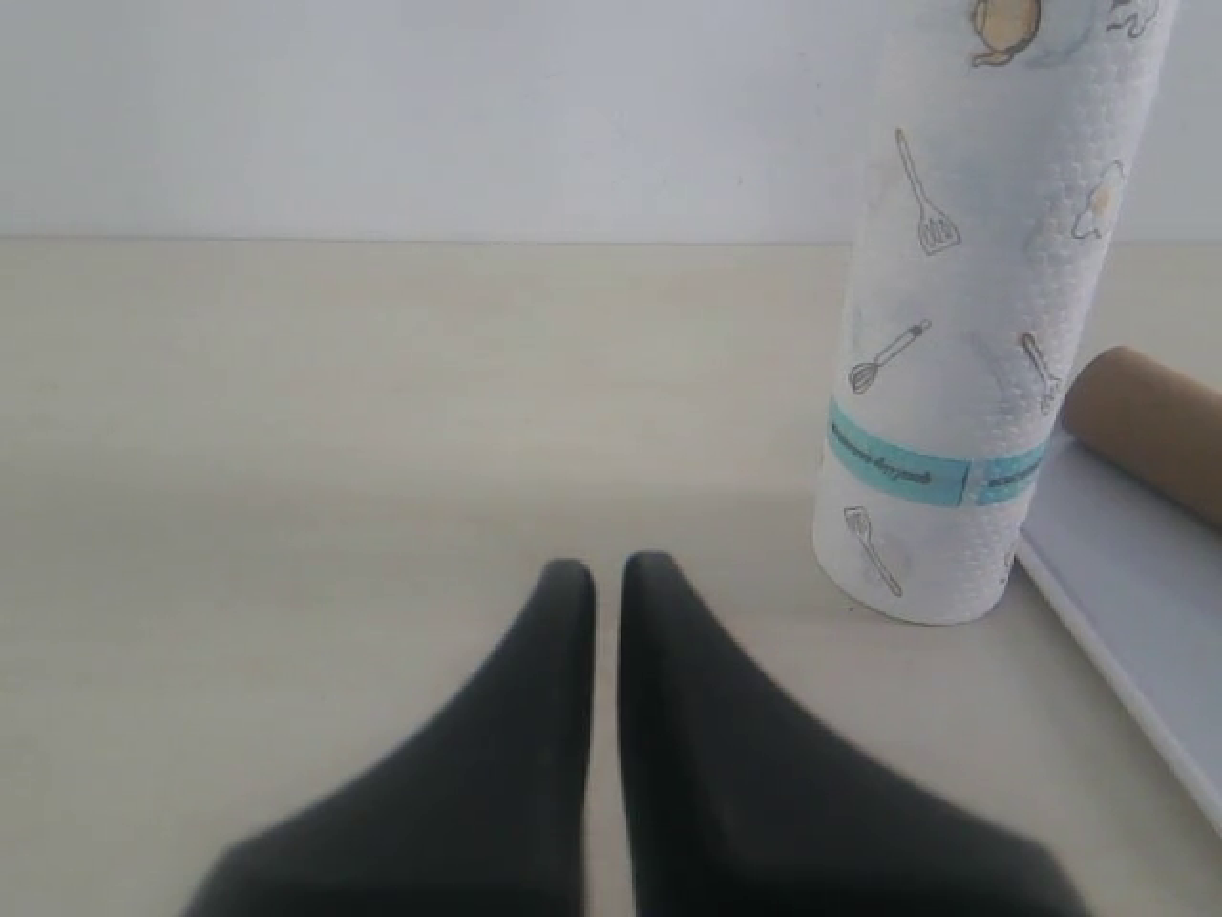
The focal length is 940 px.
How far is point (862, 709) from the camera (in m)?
0.324
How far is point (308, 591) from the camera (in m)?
0.365
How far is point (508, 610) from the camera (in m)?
0.358
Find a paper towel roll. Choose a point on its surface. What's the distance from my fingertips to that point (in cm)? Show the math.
Where the fingertips would meet: at (620, 666), depth ~ 12.0 cm
Paper towel roll: at (976, 342), depth ~ 30.2 cm
Ahead = object depth - fingertip depth = 30.2 - 12.0 = 18.2 cm
Right of the fingertips ~ 11.6 cm
Down from the fingertips ~ -5.5 cm
Straight-line distance = sqrt(ahead**2 + right**2 + down**2) = sqrt(18.2**2 + 11.6**2 + (-5.5)**2) = 22.3 cm
